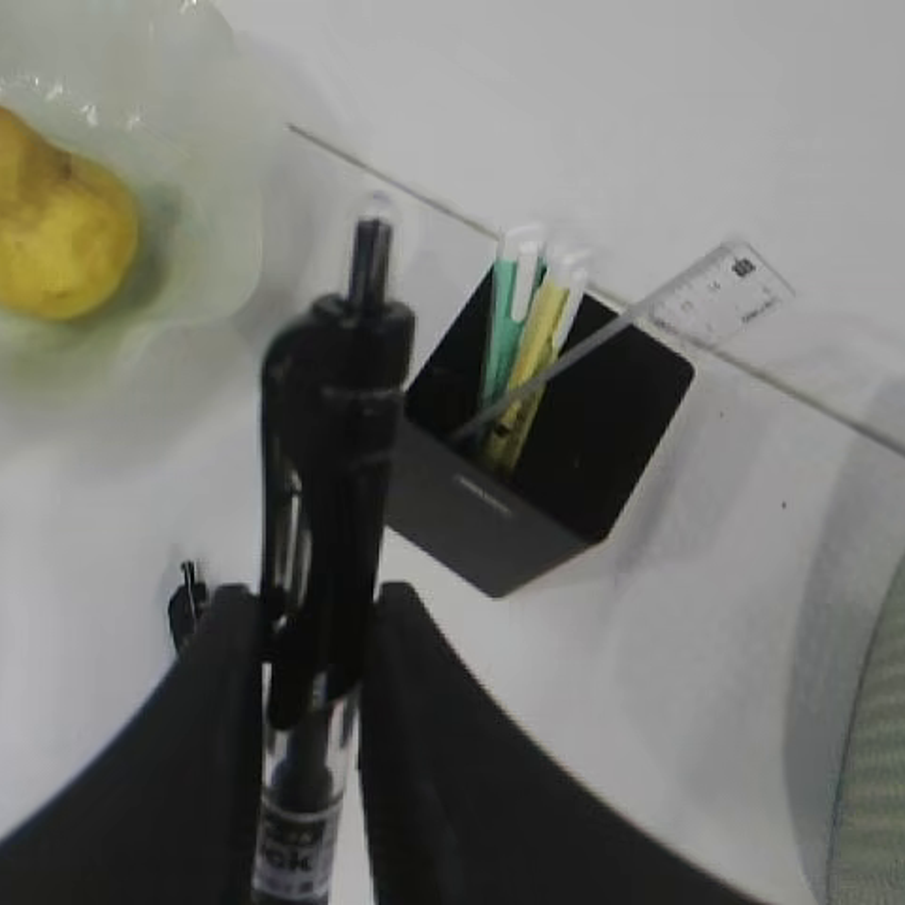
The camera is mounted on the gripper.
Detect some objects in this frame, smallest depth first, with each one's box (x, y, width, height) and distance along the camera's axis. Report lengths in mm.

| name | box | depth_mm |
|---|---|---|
| green highlighter | [479, 226, 66, 181] | 300 |
| yellow highlighter | [481, 253, 87, 218] | 303 |
| black pen holder | [388, 273, 306, 325] | 310 |
| yellow highlighter | [496, 270, 92, 205] | 338 |

